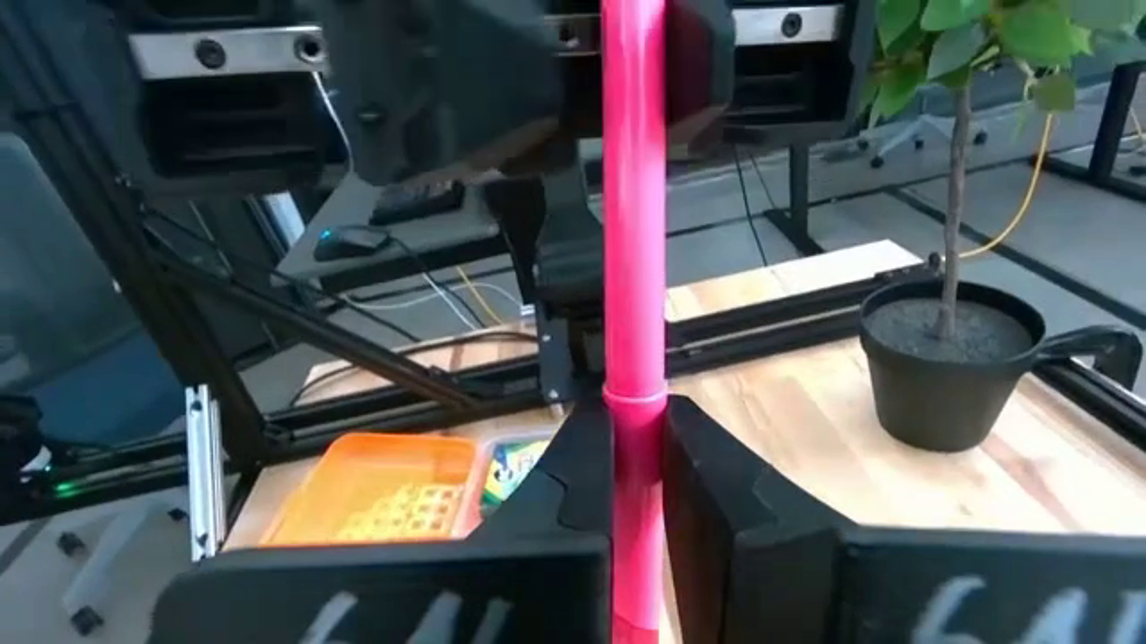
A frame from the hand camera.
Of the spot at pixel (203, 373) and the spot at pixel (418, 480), the spot at pixel (203, 373) is higher.
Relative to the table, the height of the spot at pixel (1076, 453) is 0.0 centimeters.
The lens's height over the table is 36.5 centimeters.
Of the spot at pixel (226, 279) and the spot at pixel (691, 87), the spot at pixel (226, 279) is lower.
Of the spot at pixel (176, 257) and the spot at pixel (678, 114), the spot at pixel (176, 257) is lower.
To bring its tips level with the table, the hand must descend 29.2 centimeters.
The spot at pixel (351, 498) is 2.2 centimeters above the table.
